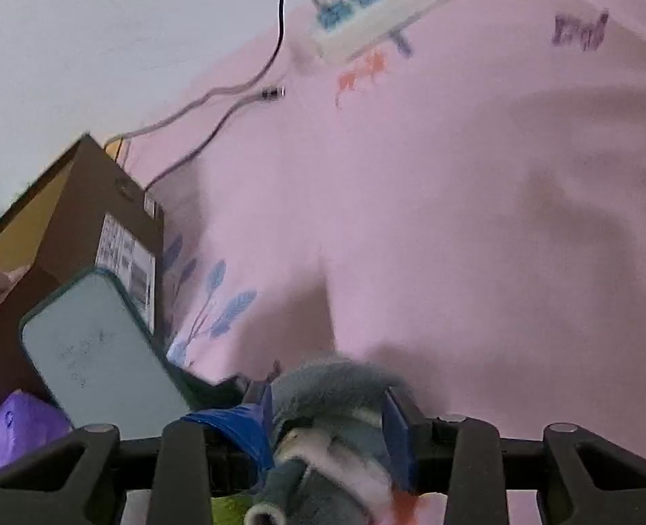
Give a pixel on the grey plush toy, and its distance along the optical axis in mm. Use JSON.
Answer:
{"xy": [332, 441], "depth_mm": 174}

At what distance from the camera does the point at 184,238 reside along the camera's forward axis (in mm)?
420

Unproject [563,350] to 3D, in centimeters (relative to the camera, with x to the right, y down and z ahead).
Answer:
(9.5, 3.4, 18.3)

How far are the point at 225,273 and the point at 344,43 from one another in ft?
0.821

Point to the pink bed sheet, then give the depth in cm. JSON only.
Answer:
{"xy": [571, 236], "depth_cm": 21.1}

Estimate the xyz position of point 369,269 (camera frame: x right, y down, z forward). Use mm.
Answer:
(25, 4, 269)

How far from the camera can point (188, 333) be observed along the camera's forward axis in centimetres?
33.3

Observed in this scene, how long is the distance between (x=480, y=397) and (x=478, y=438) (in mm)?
116

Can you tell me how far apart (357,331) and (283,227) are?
12.0cm

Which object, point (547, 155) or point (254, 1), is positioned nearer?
point (547, 155)

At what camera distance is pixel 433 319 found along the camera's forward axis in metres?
0.228

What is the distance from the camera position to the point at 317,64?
0.488 meters

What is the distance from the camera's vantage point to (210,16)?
24.11 inches

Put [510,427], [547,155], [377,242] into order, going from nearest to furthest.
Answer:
[510,427] < [547,155] < [377,242]

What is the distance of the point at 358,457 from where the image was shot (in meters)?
0.171

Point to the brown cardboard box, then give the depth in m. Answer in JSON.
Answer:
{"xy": [60, 236], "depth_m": 0.301}

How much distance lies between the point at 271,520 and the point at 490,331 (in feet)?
0.389

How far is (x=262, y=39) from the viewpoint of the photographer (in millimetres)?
632

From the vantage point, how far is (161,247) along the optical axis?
0.430 metres

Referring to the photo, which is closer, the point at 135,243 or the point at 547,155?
the point at 547,155
